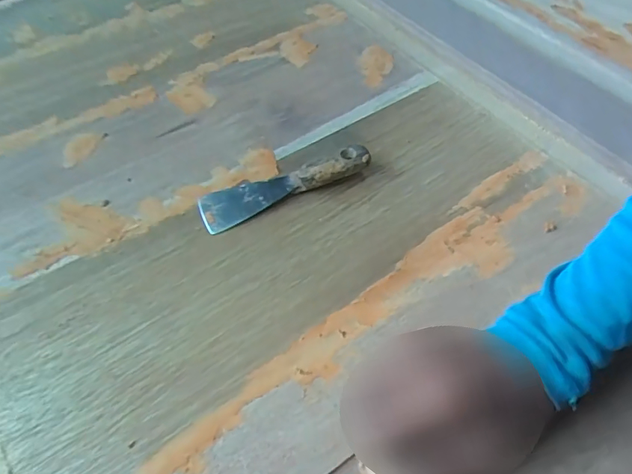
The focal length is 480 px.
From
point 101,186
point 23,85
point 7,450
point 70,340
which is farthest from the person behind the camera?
point 23,85

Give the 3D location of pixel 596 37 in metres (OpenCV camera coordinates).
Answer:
(0.358, -0.256, 0.615)

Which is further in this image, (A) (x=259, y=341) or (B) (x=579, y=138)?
(B) (x=579, y=138)

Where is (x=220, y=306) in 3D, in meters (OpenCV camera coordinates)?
(-0.078, 0.057, 0.393)

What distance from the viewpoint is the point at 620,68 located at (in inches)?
22.75

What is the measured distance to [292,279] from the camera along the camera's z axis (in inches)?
15.88

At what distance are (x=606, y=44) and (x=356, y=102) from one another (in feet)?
1.103

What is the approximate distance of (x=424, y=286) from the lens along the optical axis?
0.402m

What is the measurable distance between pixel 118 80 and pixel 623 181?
21.98 inches

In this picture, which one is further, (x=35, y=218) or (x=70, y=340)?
(x=35, y=218)

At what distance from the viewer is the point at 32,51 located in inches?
24.23

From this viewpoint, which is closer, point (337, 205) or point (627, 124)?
point (337, 205)

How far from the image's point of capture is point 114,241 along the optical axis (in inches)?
16.92

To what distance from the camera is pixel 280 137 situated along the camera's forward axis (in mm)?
508

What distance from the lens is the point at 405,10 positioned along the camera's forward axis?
0.643 meters

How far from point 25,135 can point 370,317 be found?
41.2 cm

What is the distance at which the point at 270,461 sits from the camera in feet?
1.065

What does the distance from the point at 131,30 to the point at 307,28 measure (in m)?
0.229

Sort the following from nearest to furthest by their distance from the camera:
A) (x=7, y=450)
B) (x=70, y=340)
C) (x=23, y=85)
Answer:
(x=7, y=450) → (x=70, y=340) → (x=23, y=85)

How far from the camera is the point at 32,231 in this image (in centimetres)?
43.7

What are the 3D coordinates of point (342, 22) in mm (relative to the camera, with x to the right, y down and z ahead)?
(35, -282, 633)

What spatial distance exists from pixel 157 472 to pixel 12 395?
126 mm

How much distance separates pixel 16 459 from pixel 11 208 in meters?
0.231
